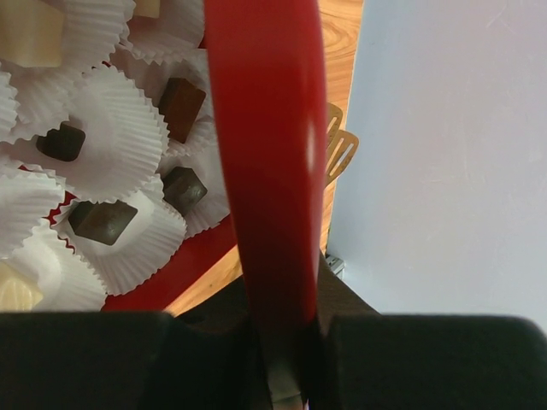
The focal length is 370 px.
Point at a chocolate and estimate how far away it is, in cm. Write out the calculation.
Pixel: (100, 221)
Opposite edges: (73, 210), (125, 226)
Apparent size = √((125 - 73)² + (226 - 210)²) = 54 px
Real size ≈ 3.0 cm
Distance = focal length × real size / apparent size = 370 × 3.0 / 54 = 20.6 cm
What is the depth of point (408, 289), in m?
0.61
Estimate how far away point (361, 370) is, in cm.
3.0
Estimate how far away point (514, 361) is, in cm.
3.1
